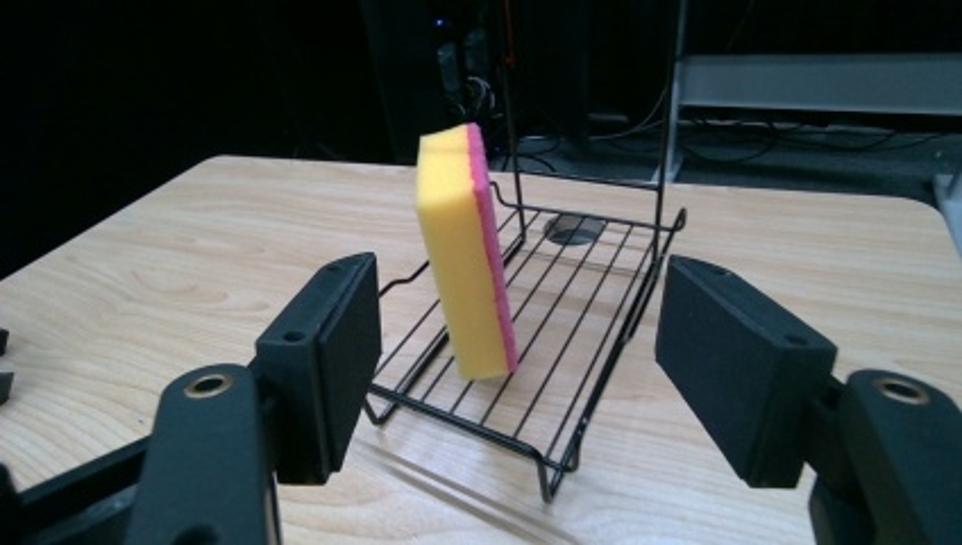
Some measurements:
Estimate the actual length of the sponge at (454, 207). [inches]
4.8 in
Determine whether the sponge at (454, 207) is narrower than 2.2 in.
yes
Estimate the distance from the camera to the sponge at (454, 207). [inches]
7.6 in
